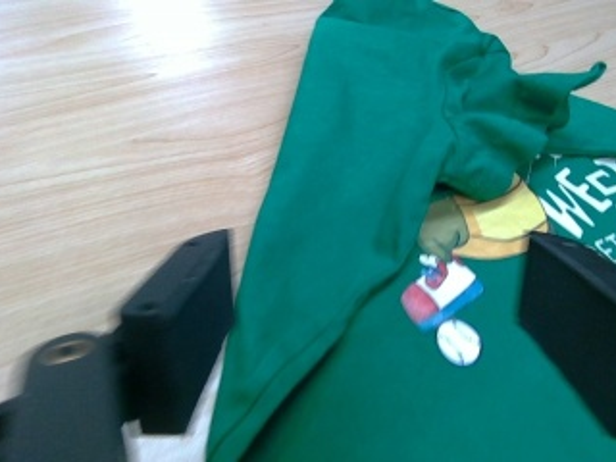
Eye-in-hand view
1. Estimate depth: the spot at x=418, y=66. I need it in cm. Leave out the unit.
23.0
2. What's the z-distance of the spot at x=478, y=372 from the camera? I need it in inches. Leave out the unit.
6.0
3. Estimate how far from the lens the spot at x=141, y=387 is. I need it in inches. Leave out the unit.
2.8
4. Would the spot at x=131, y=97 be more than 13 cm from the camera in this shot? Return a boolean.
True
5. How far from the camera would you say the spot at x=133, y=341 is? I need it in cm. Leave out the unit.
6.8
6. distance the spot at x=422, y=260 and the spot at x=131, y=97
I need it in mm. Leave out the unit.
190
